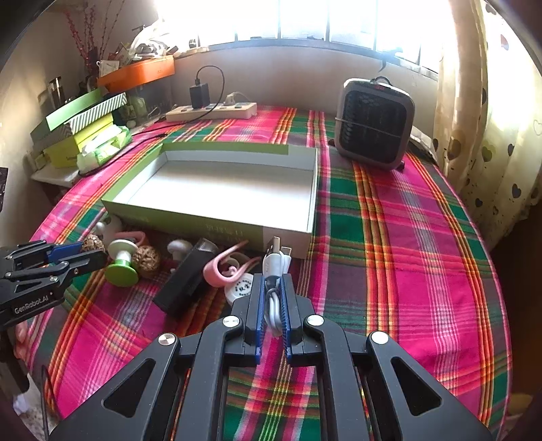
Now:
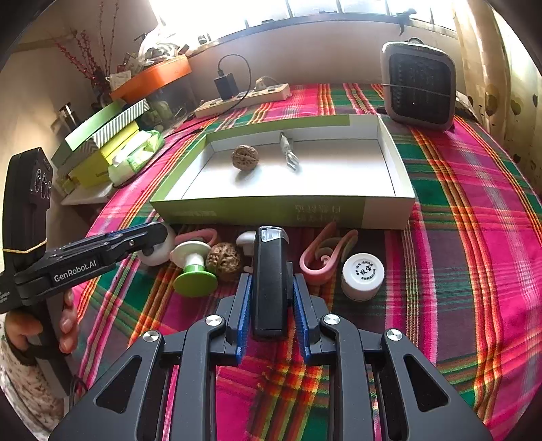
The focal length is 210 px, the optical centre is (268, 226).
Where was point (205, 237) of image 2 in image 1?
[137, 238]
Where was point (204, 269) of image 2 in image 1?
[129, 264]
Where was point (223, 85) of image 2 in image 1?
[196, 95]
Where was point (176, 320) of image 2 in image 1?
[104, 303]
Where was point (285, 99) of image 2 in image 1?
[249, 118]
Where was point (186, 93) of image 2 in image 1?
[165, 93]
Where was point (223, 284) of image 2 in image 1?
[143, 279]
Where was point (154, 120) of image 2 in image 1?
[129, 114]
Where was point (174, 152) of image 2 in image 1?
[136, 152]
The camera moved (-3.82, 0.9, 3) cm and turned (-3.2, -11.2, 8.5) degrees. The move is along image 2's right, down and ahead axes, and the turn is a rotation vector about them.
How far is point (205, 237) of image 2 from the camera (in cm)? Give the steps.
In image 1: (137, 238)
Lens distortion: too large to triangulate
Depth by eye ≈ 17.1 cm
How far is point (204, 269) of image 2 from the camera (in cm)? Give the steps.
In image 1: (129, 264)
Lens distortion: too large to triangulate
Depth by eye ≈ 14.6 cm
